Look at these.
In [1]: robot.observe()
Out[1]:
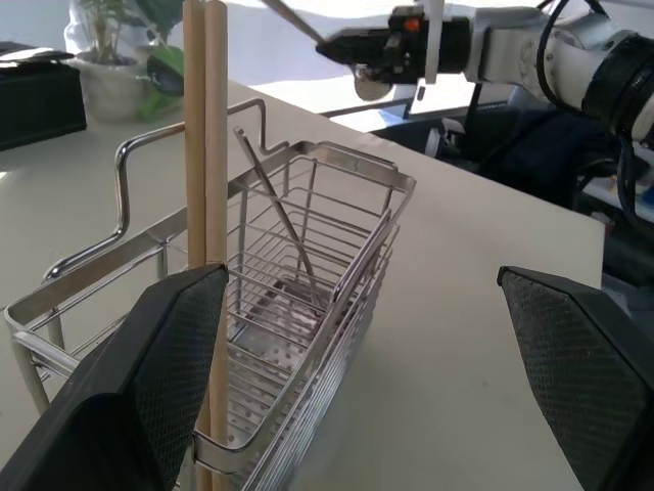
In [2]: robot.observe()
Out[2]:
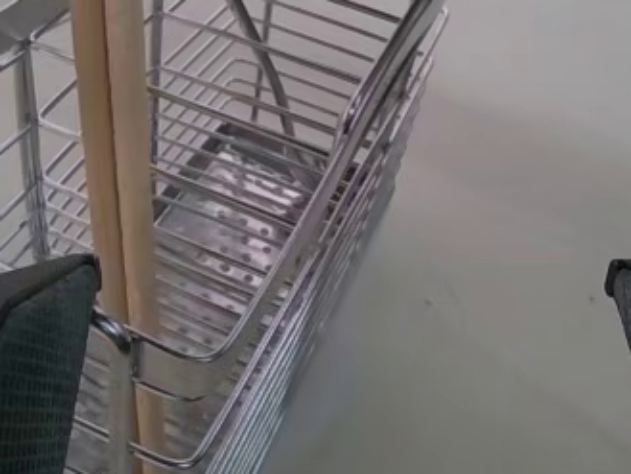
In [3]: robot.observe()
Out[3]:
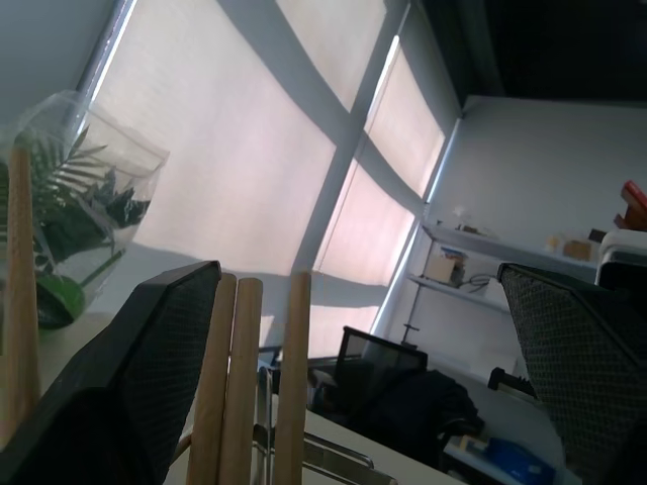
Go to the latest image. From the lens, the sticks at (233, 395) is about ten centimetres away.
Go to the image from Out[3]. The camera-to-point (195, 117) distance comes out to one hundred seven centimetres.
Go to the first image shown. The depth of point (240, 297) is thirty-two centimetres.
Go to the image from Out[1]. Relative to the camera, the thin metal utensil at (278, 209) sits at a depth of twenty-two centimetres.
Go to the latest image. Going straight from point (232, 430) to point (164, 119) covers one hundred four centimetres.
